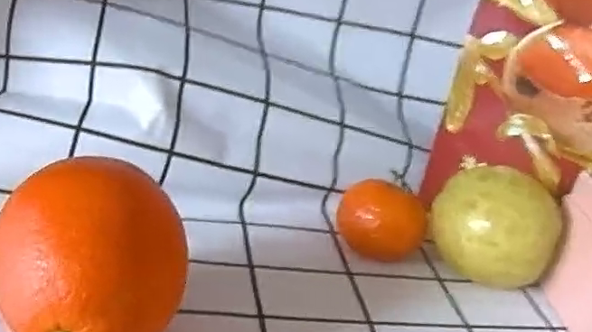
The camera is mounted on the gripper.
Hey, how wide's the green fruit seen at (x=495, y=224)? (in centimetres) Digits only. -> 6.4
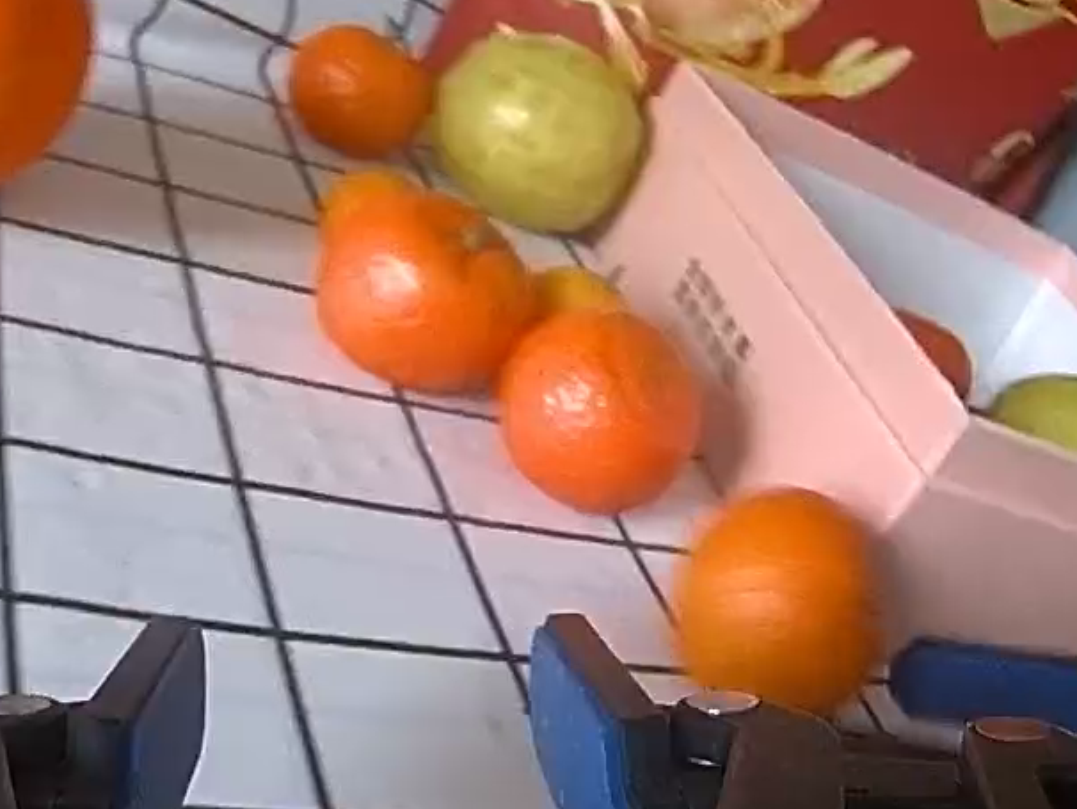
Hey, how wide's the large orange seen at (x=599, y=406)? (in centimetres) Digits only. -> 4.6
